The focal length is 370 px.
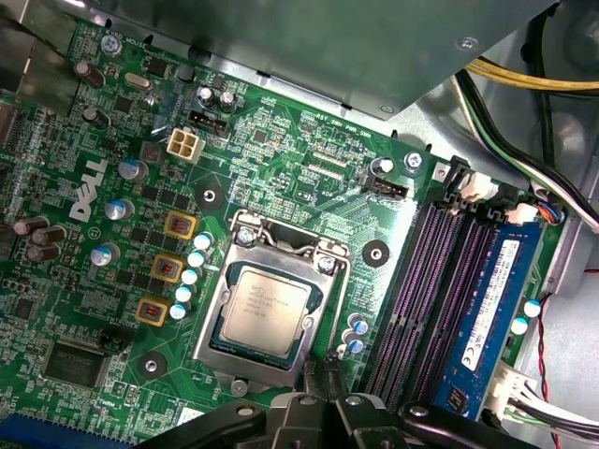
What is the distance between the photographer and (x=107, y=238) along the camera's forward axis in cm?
15.1

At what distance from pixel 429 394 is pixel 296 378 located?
0.059m

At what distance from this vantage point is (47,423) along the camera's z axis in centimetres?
15.0

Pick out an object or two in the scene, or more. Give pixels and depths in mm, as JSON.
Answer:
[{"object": "blue memory stick", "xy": [496, 310], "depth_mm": 142}, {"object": "cpu", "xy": [267, 307], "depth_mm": 152}]

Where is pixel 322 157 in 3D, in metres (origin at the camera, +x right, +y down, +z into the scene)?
(0.010, -0.031, 0.158)

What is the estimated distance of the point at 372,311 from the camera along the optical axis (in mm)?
163

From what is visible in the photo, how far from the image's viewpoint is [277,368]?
0.507ft

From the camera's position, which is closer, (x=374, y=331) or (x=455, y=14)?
(x=455, y=14)

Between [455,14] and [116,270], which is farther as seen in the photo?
[116,270]

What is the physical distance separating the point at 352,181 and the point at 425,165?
0.033 meters

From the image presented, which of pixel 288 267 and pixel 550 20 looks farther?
pixel 550 20

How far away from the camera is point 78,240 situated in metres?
0.149

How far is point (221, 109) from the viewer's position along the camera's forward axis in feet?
0.494

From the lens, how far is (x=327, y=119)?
0.158 meters

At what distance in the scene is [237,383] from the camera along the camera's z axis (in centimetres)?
15.4

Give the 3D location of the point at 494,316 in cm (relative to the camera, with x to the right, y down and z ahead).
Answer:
(7.5, 3.4, 14.2)

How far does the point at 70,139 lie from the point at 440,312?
16.9 centimetres

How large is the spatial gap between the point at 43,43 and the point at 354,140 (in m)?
0.117
